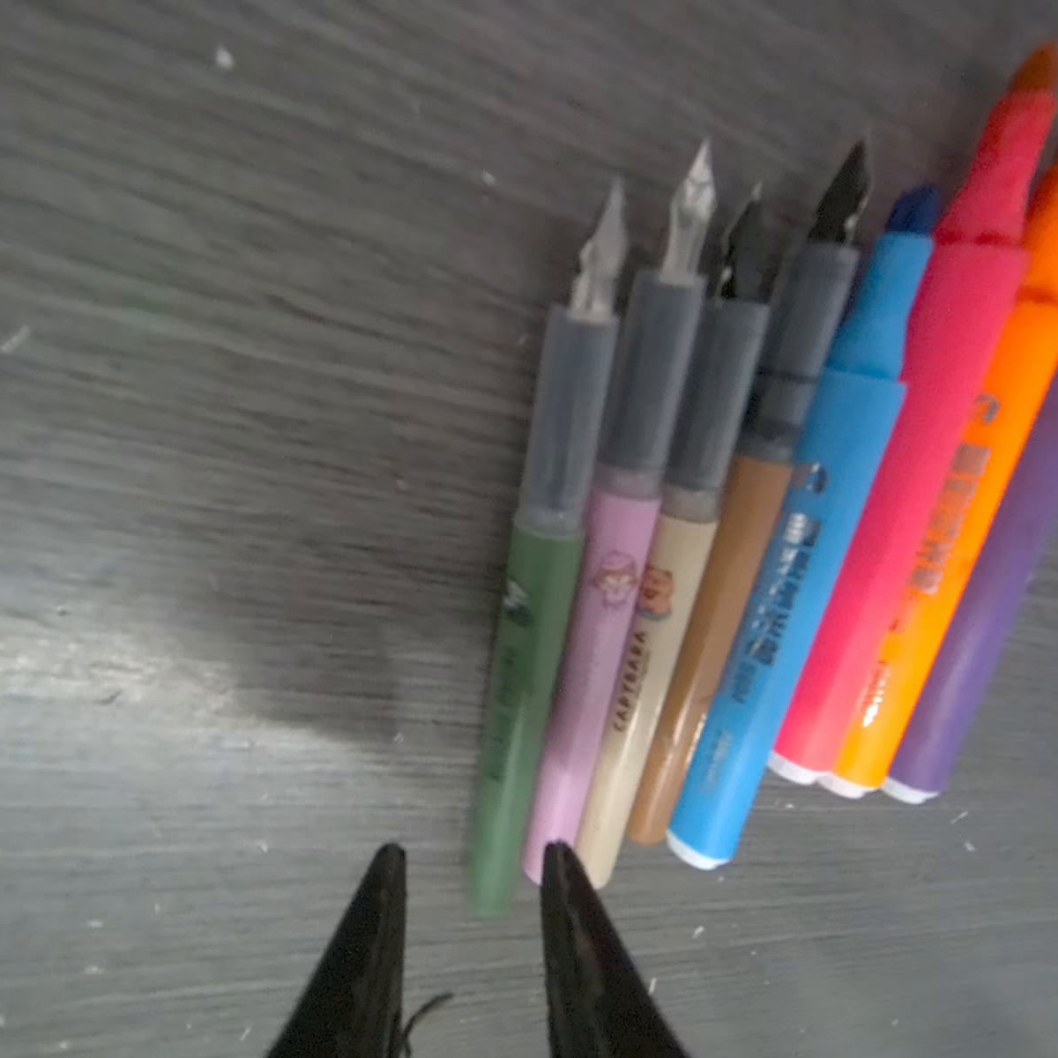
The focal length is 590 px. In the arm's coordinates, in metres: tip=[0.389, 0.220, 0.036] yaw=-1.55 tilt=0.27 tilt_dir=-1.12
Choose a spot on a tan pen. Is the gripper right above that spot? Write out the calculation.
Tan pen: pixel (825, 262)
Spot straight below the gripper: (469, 786)
Error right in the picture ≈ 0.056 m
Error up in the picture ≈ 0.085 m
Picture right, in the arm's axes = (cos(yaw), sin(yaw)) = (cos(-1.55), sin(-1.55)) = (0.021, -1.000)
Picture up, in the arm's axes = (-sin(yaw), cos(yaw)) = (1.000, 0.021)
Move = error right × picture right + error up × picture up = 0.056 × (0.021, -1.000) + 0.085 × (1.000, 0.021) = (0.086, -0.054) m
Target = tip + move = (0.389, 0.220) + (0.086, -0.054) = (0.475, 0.166) m
Length of the move = √(0.086² + (-0.054)²) = 0.102 m
Lined up (within 0.02 m)? 0.102 ≥ 0.02, so no
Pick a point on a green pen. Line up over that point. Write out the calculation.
Green pen: pixel (548, 526)
Spot straight below the gripper: (469, 786)
Error right in the picture ≈ 0.013 m
Error up in the picture ≈ 0.049 m
Picture right, in the arm's axes = (cos(yaw), sin(yaw)) = (cos(-1.55), sin(-1.55)) = (0.021, -1.000)
Picture up, in the arm's axes = (-sin(yaw), cos(yaw)) = (1.000, 0.021)
Move = error right × picture right + error up × picture up = 0.013 × (0.021, -1.000) + 0.049 × (1.000, 0.021) = (0.049, -0.012) m
Target = tip + move = (0.389, 0.220) + (0.049, -0.012) = (0.438, 0.208) m
Length of the move = √(0.049² + (-0.012)²) = 0.050 m
Lined up before moving (within 0.02 m)? 0.050 ≥ 0.02, so no
